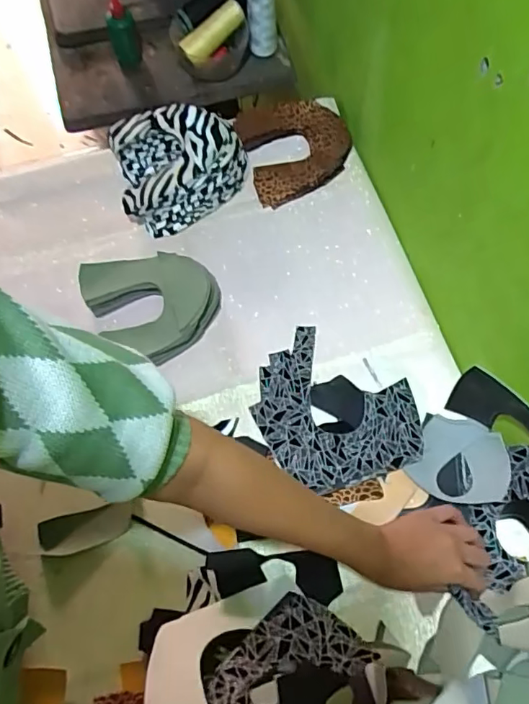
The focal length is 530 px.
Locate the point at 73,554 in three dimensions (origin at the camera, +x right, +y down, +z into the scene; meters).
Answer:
(-0.209, 0.222, 0.575)

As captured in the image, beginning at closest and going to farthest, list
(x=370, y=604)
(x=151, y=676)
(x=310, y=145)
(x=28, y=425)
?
1. (x=28, y=425)
2. (x=151, y=676)
3. (x=370, y=604)
4. (x=310, y=145)

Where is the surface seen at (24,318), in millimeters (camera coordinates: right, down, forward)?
(-117, -16, 256)

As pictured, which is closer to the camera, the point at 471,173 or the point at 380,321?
the point at 471,173

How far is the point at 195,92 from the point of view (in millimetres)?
855

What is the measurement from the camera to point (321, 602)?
561mm

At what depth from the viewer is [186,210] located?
726 millimetres

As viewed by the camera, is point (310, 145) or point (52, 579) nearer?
point (52, 579)

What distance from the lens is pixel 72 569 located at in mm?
572

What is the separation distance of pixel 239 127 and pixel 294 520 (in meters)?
0.608

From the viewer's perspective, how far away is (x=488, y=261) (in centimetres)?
55.1

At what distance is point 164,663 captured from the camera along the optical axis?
0.508 meters

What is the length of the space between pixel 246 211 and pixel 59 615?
0.555m

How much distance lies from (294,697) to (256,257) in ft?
1.676

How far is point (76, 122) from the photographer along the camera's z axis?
32.71 inches

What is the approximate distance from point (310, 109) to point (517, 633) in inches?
27.62

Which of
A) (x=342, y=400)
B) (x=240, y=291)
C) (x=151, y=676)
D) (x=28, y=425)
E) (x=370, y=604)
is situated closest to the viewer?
(x=28, y=425)

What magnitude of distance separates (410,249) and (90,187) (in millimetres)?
465

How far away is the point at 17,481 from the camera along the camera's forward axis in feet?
1.917

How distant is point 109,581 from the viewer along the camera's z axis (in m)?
0.569

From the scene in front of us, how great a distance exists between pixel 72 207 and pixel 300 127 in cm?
35.4

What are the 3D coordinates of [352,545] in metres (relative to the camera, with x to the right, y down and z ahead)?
(0.077, 0.168, 0.457)
